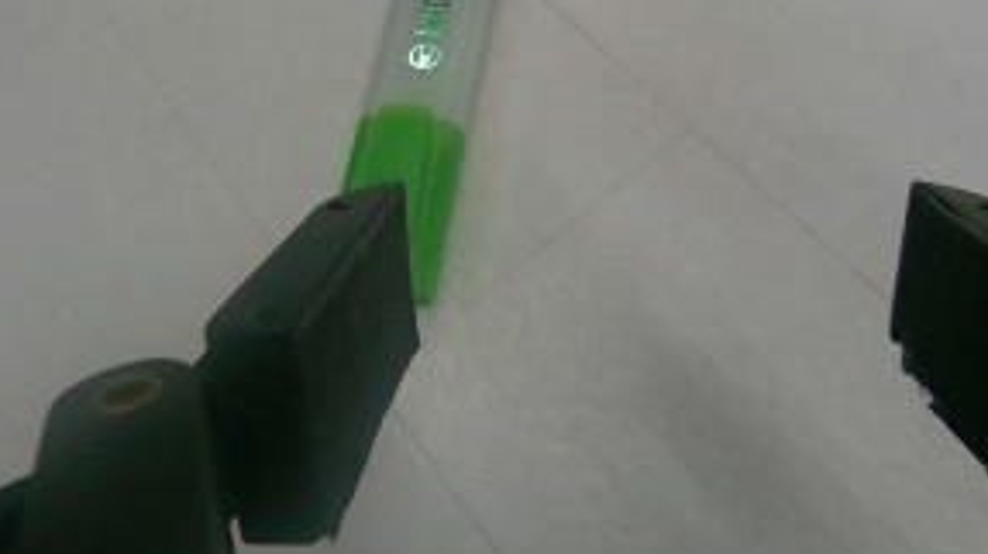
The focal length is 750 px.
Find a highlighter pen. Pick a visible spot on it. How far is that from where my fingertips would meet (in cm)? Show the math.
Where the fingertips would meet: pixel (646, 232), depth ≈ 11.2 cm
Highlighter pen: pixel (407, 146), depth ≈ 16.4 cm
Forward = object depth - fingertip depth = 16.4 - 11.2 = 5.2 cm
Right of the fingertips ≈ -4.8 cm
Down from the fingertips ≈ -1.6 cm
Straight-line distance = √(forward² + right² + down²) = √(5.2² + (-4.8)² + (-1.6)²) = 7.3 cm
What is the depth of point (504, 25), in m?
0.198
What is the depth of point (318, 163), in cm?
17.9
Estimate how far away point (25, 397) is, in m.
0.154
